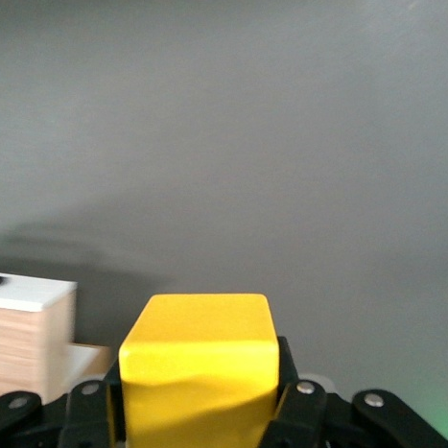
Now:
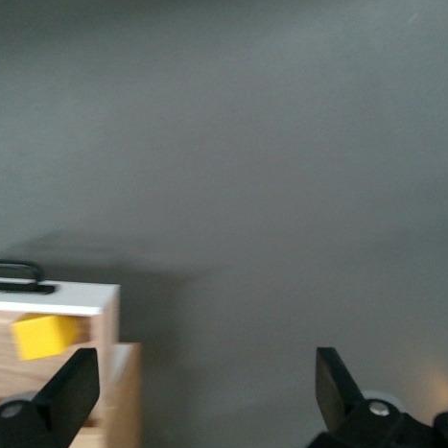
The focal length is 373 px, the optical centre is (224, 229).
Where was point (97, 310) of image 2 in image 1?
[39, 306]
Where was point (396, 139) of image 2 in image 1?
[393, 139]
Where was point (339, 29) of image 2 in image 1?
[330, 17]
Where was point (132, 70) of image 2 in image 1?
[108, 58]
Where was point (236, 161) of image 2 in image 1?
[215, 157]
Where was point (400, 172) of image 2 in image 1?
[397, 175]
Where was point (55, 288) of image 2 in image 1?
[2, 280]
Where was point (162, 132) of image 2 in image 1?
[137, 124]
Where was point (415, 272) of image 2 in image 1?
[413, 289]
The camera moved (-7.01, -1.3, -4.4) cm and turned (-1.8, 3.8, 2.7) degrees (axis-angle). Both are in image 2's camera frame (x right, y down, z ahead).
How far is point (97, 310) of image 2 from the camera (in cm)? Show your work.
In image 1: (39, 306)
Lens distortion: small
With the camera's turn undone = (39, 306) rotated by (1.8, -3.8, -2.7) degrees = (12, 306)
Disparity in x = 12 - 97 = -85 px
Pixels from centre = 12 - 224 = -212 px
Depth = (focal length × move right - pixels from centre × move ahead) / disparity = (373 × (-7.01) - (-212) × (-4.4)) / (-85) = (-2614.73 - 932.8) / (-85) = -3547.53 / (-85) = 41.7 cm
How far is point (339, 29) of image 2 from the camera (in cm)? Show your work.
In image 1: (330, 17)
Lens distortion: small
With the camera's turn undone = (330, 17) rotated by (1.8, -3.8, -2.7) degrees = (295, 0)
Disparity in x = 295 - 339 = -44 px
Pixels from centre = 295 - 224 = 71 px
Depth = (focal length × move right - pixels from centre × move ahead) / disparity = (373 × (-7.01) - 71 × (-4.4)) / (-44) = (-2614.73 - (-312.4)) / (-44) = -2302.33 / (-44) = 52.3 cm
